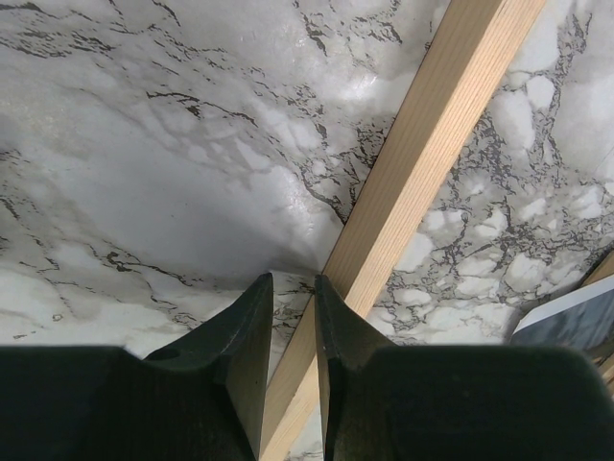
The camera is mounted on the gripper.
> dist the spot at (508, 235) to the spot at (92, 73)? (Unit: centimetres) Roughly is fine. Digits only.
19
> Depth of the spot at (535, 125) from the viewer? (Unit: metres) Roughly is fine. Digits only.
0.15
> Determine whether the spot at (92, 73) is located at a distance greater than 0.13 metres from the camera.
no
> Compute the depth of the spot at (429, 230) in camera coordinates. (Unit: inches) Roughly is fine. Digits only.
7
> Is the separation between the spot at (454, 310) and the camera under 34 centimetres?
yes
